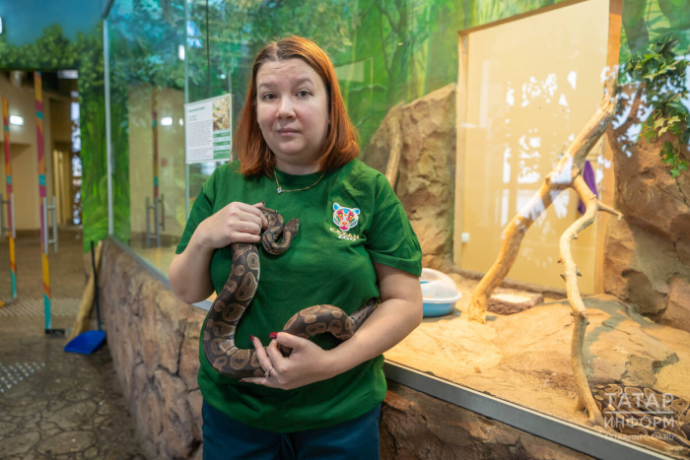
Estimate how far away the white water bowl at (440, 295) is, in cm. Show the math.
Edge pixels: (433, 269), (433, 317)
Physical size ~ 26.5 cm
Size in the image = 317 - 269 = 48 px
Focal length ~ 430 px
Distance = focal length * physical size / size in the image = 430 * 26.5 / 48 = 237.4 cm
